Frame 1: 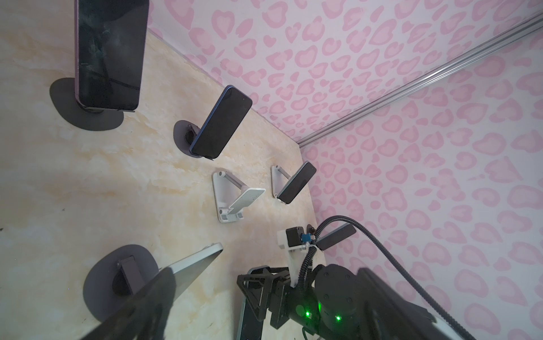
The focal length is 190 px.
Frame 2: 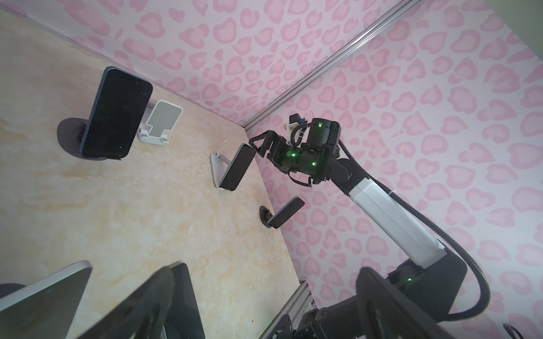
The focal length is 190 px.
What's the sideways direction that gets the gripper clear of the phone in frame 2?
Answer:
Right.
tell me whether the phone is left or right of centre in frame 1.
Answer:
Left.
